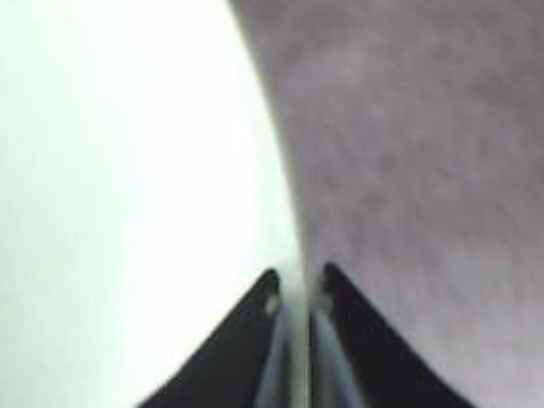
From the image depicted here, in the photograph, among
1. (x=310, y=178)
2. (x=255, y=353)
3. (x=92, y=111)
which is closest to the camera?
(x=255, y=353)

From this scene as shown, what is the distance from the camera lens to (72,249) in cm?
16.6

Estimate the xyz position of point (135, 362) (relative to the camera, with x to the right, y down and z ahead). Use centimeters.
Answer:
(-2.3, 2.7, 16.0)

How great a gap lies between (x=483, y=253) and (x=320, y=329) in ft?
0.49

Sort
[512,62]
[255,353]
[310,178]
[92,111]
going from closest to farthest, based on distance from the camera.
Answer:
[255,353] < [92,111] < [512,62] < [310,178]

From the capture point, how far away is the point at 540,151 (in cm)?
24.0

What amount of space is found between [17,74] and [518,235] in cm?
14.1

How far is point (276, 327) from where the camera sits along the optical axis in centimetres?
11.1

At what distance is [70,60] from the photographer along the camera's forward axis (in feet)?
0.52

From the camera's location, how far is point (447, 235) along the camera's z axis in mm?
253

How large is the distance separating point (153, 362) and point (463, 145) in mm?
122

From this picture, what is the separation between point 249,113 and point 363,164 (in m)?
0.12

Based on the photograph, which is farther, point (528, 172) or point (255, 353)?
point (528, 172)

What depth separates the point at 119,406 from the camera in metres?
0.16

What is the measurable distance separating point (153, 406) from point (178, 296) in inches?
2.39

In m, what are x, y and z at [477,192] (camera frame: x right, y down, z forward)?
(0.056, -0.003, 0.248)

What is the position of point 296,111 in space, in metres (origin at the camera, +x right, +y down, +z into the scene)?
(0.007, -0.027, 0.264)

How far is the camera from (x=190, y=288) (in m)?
0.15

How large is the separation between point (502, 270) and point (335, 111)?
63mm

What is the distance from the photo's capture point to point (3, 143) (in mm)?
169

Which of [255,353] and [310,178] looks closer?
[255,353]

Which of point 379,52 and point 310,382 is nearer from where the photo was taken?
point 310,382

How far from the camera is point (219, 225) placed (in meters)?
0.15
